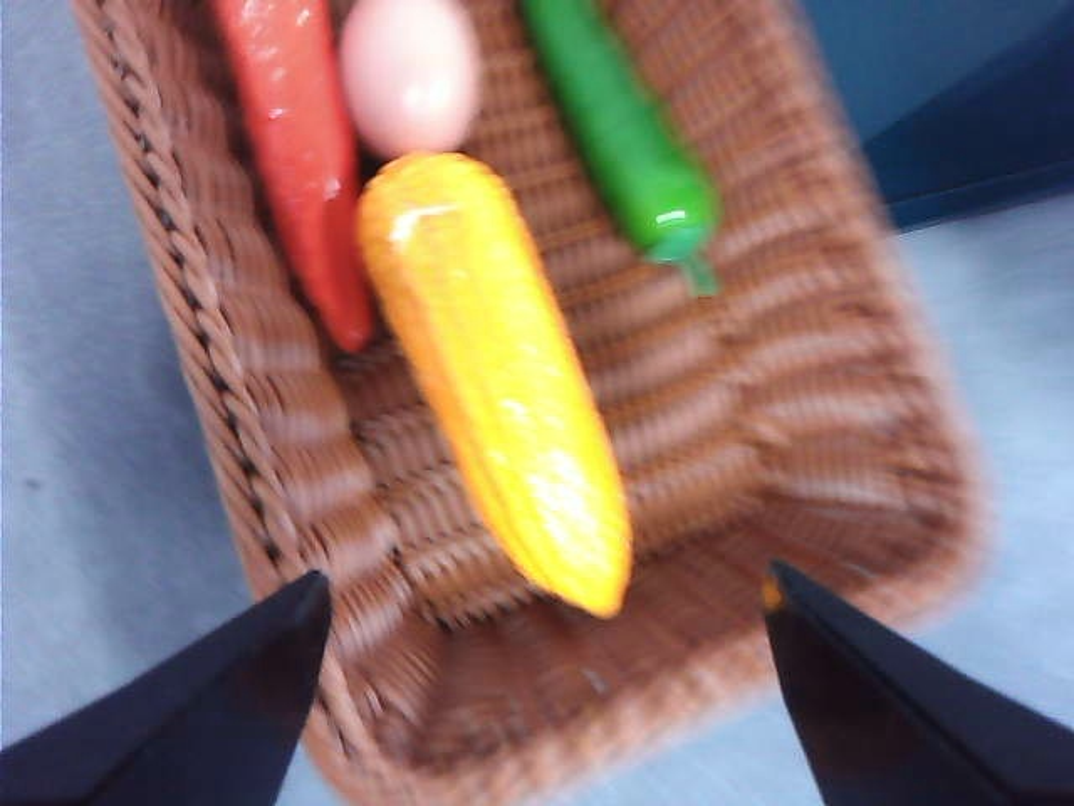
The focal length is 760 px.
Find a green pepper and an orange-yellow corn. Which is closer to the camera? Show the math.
Green pepper: pixel (628, 141), depth ≈ 24.8 cm
Orange-yellow corn: pixel (494, 378), depth ≈ 21.0 cm
Depths: 21.0 < 24.8
Closer: orange-yellow corn
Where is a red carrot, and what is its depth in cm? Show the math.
Position in the image: (301, 153)
Opposite edges: (264, 181), (356, 156)
Span in the image = √((356 - 264)² + (181 - 156)²) = 95 px
Actual span ≈ 2.8 cm
Depth = focal length × actual span / span in the image = 760 × 2.8 / 95 = 22.4 cm
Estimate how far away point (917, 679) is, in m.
0.084
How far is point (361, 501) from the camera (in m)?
0.227
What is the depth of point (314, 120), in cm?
22.5
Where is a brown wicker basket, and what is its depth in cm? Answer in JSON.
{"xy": [821, 420], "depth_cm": 25.0}
